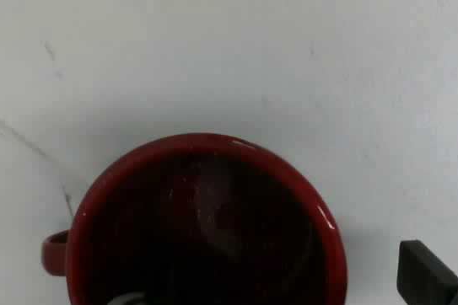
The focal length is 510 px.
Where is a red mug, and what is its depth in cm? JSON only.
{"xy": [209, 206], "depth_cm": 24.1}
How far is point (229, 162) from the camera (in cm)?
23.2
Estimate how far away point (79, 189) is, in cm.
26.8
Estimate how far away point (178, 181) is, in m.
0.236
